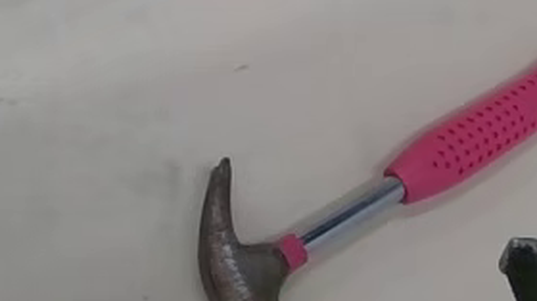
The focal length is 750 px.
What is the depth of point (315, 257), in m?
0.273
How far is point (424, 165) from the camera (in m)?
0.267
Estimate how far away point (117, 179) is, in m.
0.260
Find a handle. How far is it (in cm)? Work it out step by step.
Location: (466, 140)
Opposite edges: (482, 98), (513, 146)
Span in pixels = sqrt((513 - 482)**2 + (146 - 98)**2) = 57 px
Physical span ~ 2.2 cm
Distance = focal length * physical span / span in pixels = 750 * 2.2 / 57 = 28.9 cm
